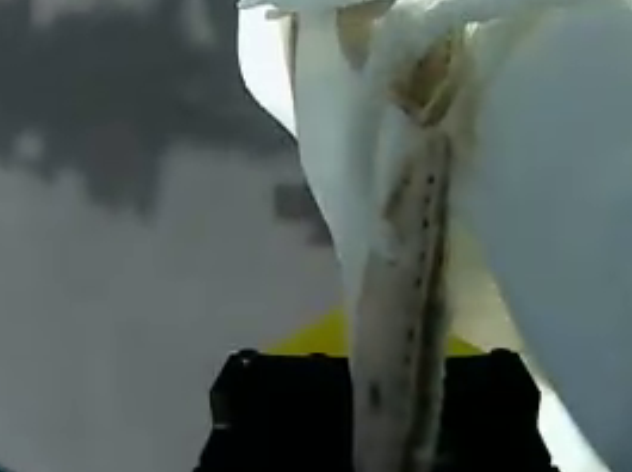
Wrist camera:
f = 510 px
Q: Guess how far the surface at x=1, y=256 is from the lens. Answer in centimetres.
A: Around 28.8 cm.
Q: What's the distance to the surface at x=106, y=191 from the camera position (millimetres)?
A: Somewhere near 257 mm.
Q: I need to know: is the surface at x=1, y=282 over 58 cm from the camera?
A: no
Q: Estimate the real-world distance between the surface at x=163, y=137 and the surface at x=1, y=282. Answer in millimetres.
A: Around 168 mm, point to point.
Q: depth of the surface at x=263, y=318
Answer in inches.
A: Roughly 9.6 in from the viewpoint.
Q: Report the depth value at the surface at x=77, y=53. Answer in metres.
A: Its depth is about 0.251 m.
